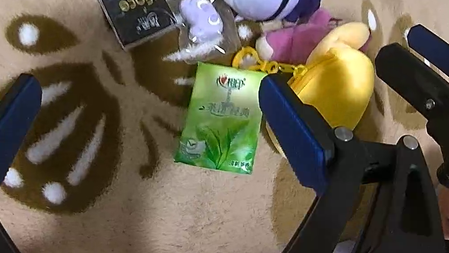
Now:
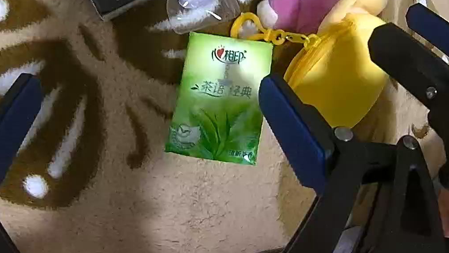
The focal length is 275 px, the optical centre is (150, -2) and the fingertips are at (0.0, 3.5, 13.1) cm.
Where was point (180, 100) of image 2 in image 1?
[188, 119]
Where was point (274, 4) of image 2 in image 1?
[270, 40]
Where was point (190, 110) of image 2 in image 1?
[197, 127]
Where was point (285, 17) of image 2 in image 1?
[279, 51]
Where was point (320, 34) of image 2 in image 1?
[307, 65]
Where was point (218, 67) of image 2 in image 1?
[221, 91]
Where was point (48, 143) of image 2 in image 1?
[69, 154]
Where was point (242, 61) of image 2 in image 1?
[241, 87]
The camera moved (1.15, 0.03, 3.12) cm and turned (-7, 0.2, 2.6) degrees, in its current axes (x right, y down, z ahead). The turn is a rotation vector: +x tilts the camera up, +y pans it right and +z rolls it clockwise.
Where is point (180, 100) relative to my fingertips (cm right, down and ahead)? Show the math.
In image 1: (188, 119)
Lens distortion: too large to triangulate
Depth ≈ 14.6 cm
Right of the camera ≈ 1.7 cm
Down from the camera ≈ 5.7 cm
From the fingertips = (right, down, depth) - fingertips = (1.7, 5.7, 14.6) - (0.0, 3.5, 13.1) = (1.7, 2.2, 1.5) cm
If I closed now, would that point be between the fingertips? no
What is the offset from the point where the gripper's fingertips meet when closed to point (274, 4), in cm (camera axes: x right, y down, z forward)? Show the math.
In image 1: (270, 40)
Lens distortion: too large to triangulate
Depth ≈ 17.1 cm
Right of the camera ≈ 8.3 cm
Down from the camera ≈ 0.4 cm
From the fingertips = (right, down, depth) - fingertips = (8.3, 0.4, 17.1) - (0.0, 3.5, 13.1) = (8.3, -3.1, 4.0) cm
If I closed now, would that point be between the fingertips? no
